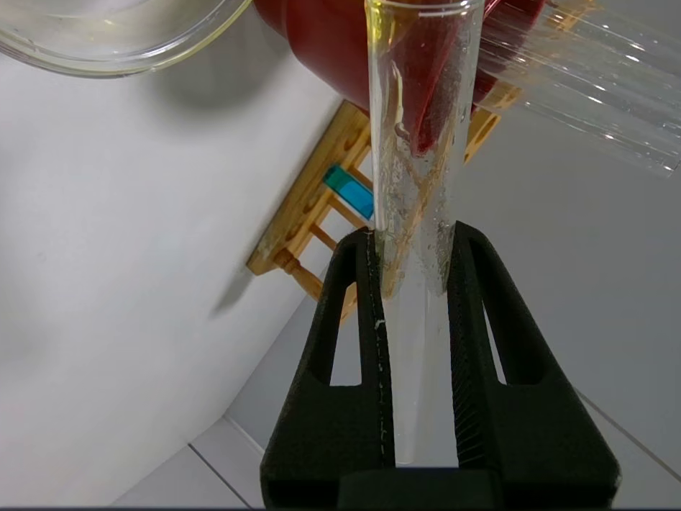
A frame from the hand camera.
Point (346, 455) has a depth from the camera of 10.0 cm.
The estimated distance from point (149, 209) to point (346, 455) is 17.7 cm.
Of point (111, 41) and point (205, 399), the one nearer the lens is point (111, 41).
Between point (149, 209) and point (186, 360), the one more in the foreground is point (149, 209).
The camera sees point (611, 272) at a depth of 45.8 cm.
